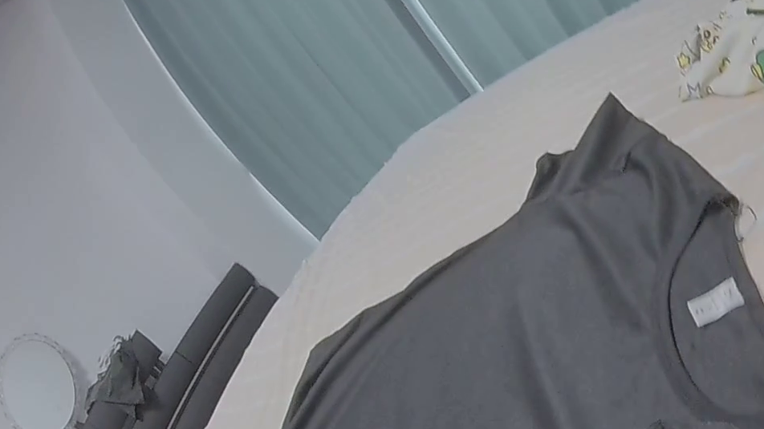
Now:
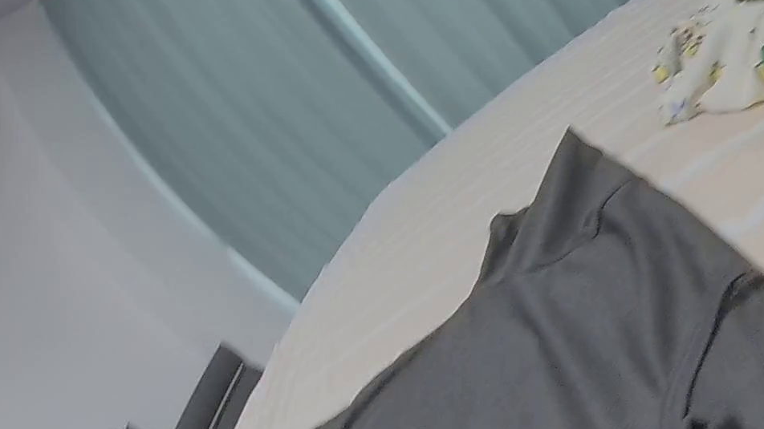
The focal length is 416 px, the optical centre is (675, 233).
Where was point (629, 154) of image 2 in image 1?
[653, 118]
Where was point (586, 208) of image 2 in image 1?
[617, 152]
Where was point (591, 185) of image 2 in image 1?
[623, 136]
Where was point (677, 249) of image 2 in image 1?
[680, 181]
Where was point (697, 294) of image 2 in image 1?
[689, 207]
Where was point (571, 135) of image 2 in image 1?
[612, 99]
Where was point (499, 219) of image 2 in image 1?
[545, 157]
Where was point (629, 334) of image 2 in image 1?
[642, 230]
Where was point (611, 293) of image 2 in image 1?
[632, 207]
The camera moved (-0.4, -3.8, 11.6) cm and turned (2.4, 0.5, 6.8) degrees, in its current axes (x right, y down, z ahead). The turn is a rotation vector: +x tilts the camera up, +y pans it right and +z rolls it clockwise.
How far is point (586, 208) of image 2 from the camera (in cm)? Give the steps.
In image 1: (617, 152)
Lens distortion: small
Corrected for the turn = (617, 152) rotated by (-2.4, -0.5, -6.8) degrees = (606, 177)
Disparity in y = 177 − 208 = -31 px
Pixels from centre = 177 − 233 = -56 px
Depth = (focal length × move down − pixels from centre × move ahead) / disparity = (416 × (-3.8) − (-56) × 11.6) / (-31) = (-1580.8 − (-649.6)) / (-31) = -931.2 / (-31) = 30.0 cm
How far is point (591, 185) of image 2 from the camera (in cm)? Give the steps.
In image 1: (623, 136)
Lens distortion: small
Corrected for the turn = (623, 136) rotated by (-2.4, -0.5, -6.8) degrees = (610, 161)
Disparity in y = 161 − 185 = -24 px
Pixels from centre = 161 − 233 = -72 px
Depth = (focal length × move down − pixels from centre × move ahead) / disparity = (416 × (-3.8) − (-72) × 11.6) / (-24) = (-1580.8 − (-835.2)) / (-24) = -745.6 / (-24) = 31.1 cm
